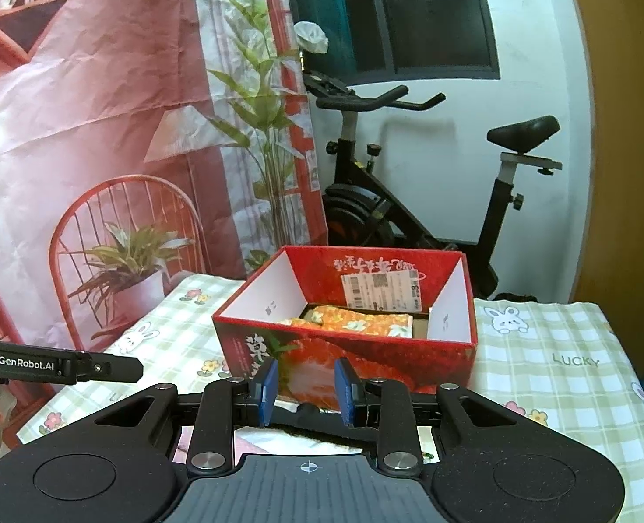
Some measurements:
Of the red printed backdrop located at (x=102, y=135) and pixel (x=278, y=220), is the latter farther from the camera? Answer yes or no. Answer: yes
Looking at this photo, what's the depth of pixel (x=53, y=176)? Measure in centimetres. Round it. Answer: 48 cm
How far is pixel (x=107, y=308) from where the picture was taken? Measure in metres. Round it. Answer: 0.63 m
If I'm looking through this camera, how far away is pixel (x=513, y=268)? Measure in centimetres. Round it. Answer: 122 cm
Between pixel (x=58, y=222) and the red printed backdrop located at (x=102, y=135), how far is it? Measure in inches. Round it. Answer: 8 in
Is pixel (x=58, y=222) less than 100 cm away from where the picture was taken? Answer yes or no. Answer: yes
